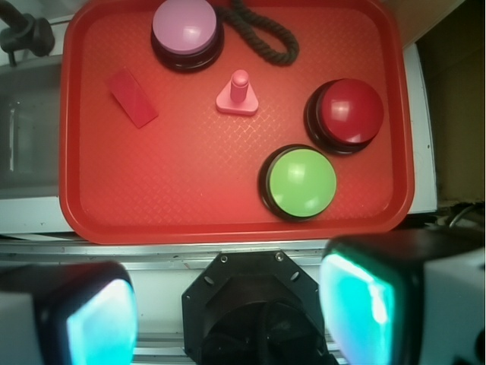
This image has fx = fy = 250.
Would the left-right distance between the pink-topped button near column 185, row 30 and the green button near column 301, row 180 start shrinking if the pink-topped button near column 185, row 30 rolled toward the right of the picture?
yes

When pixel columns are numbered from the right, which object has the smaller column index, the red-topped button near column 349, row 111 or the pink-topped button near column 185, row 30?
the red-topped button

If I nudge the green button near column 301, row 180 away from the red wedge, which way does it travel in the photo, left or right?
right

After rotating the image 180 degrees, would the pink-topped button near column 185, row 30 be shown lower than the red wedge?
yes

Stitching this image onto the right end of a panorama, would the red wedge sit nearer the stitch line than the far edge?
yes

